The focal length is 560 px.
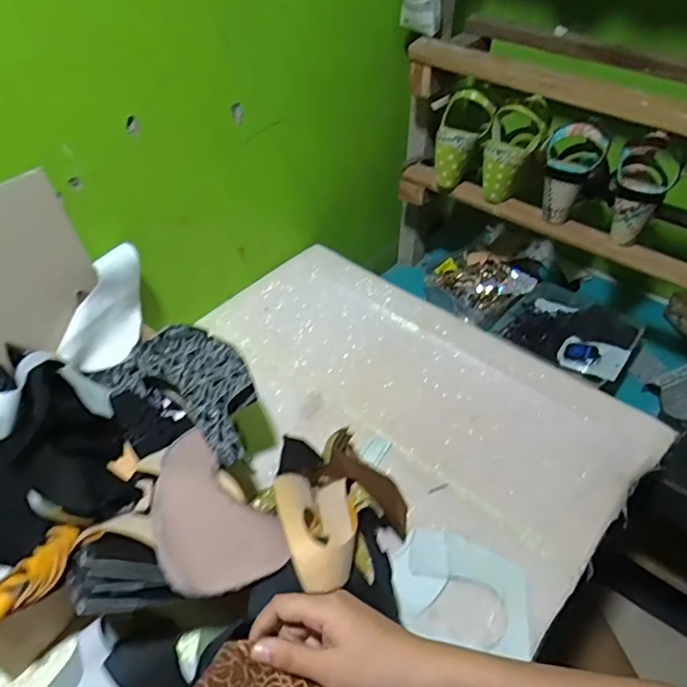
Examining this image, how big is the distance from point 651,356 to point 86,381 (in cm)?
89.5

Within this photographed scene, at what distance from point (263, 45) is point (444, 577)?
672mm

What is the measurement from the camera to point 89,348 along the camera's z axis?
0.640 m

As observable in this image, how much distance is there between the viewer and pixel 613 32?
97.7cm

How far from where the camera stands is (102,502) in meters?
0.475

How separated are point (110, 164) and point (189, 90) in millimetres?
135

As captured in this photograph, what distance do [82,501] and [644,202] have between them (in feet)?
2.417

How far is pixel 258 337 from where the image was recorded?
31.92 inches

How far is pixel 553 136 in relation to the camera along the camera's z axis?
792mm

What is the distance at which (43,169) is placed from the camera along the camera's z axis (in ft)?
1.846

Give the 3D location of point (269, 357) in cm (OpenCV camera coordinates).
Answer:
(-10.5, 2.0, 78.9)

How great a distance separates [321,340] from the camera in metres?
0.814

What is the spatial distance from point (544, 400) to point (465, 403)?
0.353ft

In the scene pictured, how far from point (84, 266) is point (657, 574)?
114.2cm

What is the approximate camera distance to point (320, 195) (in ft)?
3.053

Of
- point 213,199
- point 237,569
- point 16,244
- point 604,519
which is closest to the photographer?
point 237,569

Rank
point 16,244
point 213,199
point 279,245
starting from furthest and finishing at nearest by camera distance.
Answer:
1. point 279,245
2. point 213,199
3. point 16,244

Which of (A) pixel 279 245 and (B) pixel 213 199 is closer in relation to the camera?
(B) pixel 213 199

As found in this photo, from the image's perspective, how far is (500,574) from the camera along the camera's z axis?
0.574 meters

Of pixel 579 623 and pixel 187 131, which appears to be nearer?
pixel 187 131

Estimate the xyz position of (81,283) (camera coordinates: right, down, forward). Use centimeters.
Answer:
(-28.9, -6.6, 61.8)

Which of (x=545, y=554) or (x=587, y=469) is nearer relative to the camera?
(x=545, y=554)

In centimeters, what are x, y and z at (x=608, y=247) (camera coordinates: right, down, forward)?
(37.7, -13.7, 79.1)
